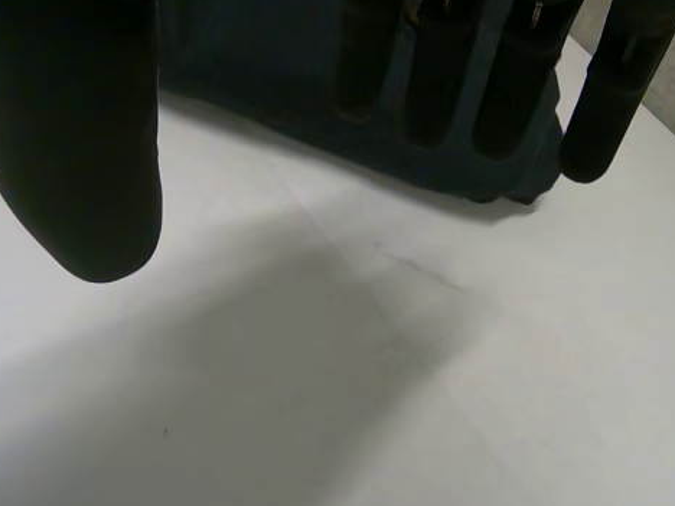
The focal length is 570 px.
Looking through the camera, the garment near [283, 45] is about 25.2 cm away.
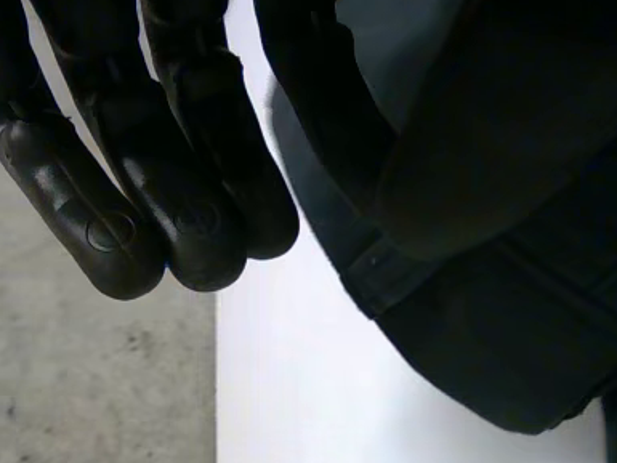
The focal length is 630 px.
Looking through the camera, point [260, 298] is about 47.9 cm away.
